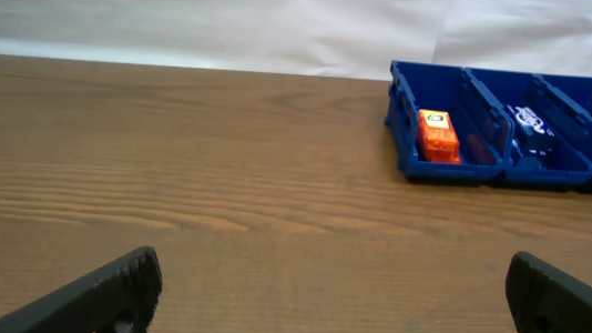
Relative to the orange box at x=438, y=139, is steering to the right a move toward or away from it?
(A) away from
(B) toward
(B)

Splitting the image down the middle, would the right piece hold more or less of the orange box at x=438, y=139 than the left piece?
(A) less
(B) more
(B)

